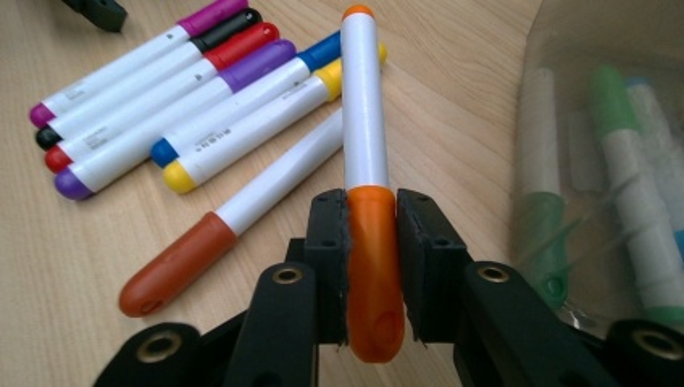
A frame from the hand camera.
1. Is pixel (x=255, y=171) nearer to the point the photo was taken from than the orange marker at (x=367, y=145)? (yes/no)
no
2. Out of pixel (x=365, y=208) and pixel (x=337, y=113), which is closer in?
The nearer one is pixel (x=365, y=208).
3. depth from camera for pixel (x=329, y=186)
16.8 cm.
4. At what distance from the camera does pixel (x=315, y=129) appear?
That's 16.7 cm.
5. Tell me the distance from the camera to pixel (x=529, y=120).
I'd say 17.4 cm.
6. How far is pixel (x=315, y=129) to the orange marker at (x=367, y=145)?
About 5.8 cm.
7. depth of pixel (x=575, y=294)
It's roughly 14.3 cm from the lens.
8. Judging from the image, how far is pixel (x=365, y=208) from pixel (x=337, y=113)?
Around 8.7 cm, point to point.
